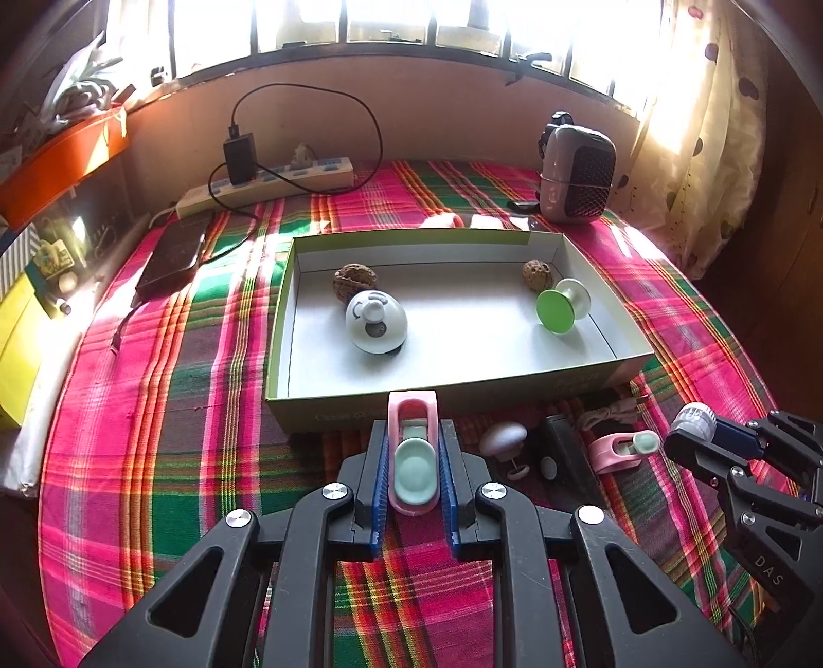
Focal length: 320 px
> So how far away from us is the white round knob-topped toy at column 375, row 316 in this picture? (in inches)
Around 7.5 inches.
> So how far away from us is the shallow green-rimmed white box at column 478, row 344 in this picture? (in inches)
Around 8.3 inches.
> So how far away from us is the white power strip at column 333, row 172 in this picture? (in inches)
Around 14.1 inches.
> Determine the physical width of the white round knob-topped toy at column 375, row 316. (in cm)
3.8 centimeters wide.
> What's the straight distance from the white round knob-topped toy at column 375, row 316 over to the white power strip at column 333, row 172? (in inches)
My estimate is 11.0 inches.
